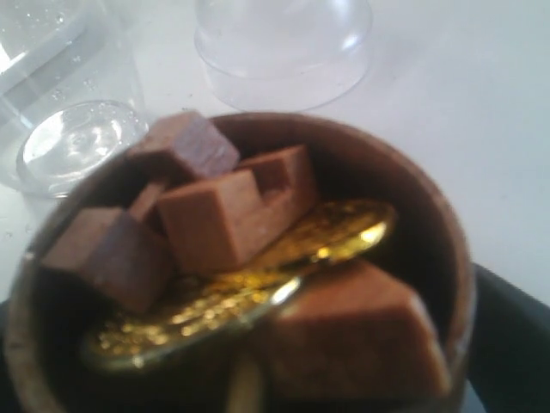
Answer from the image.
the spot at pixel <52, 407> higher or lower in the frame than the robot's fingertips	Lower.
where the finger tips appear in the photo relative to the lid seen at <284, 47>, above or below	Below.
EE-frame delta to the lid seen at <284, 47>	0.4 cm to the right, 6.6 cm up and 9.8 cm forward.
